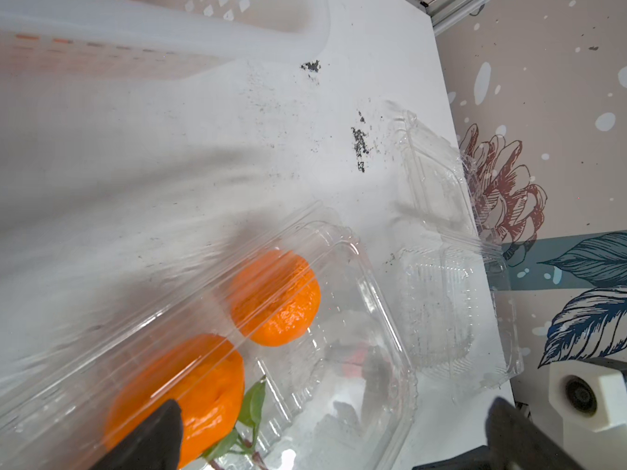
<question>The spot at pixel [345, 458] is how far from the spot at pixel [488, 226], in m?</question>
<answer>roughly 0.482 meters</answer>
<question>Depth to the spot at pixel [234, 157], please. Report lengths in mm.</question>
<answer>That's 241 millimeters.</answer>
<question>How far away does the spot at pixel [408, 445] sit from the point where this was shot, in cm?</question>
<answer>Its depth is about 32.8 centimeters.</answer>
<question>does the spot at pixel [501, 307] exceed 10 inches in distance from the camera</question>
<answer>Yes</answer>
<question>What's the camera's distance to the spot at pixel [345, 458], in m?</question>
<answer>That's 0.269 meters.</answer>
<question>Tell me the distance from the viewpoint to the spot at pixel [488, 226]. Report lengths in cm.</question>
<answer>Its depth is about 58.1 centimeters.</answer>
